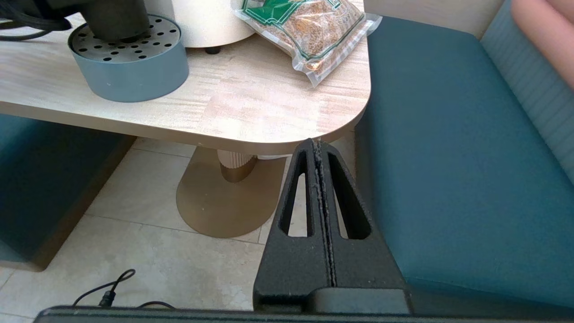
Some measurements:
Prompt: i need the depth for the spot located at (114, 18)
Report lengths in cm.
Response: 28.0

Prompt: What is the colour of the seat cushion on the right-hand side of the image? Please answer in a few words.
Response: Dark teal blue

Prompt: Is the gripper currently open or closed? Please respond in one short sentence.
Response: The gripper is closed.

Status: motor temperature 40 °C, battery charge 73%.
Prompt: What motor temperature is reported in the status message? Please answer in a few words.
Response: 40 °C

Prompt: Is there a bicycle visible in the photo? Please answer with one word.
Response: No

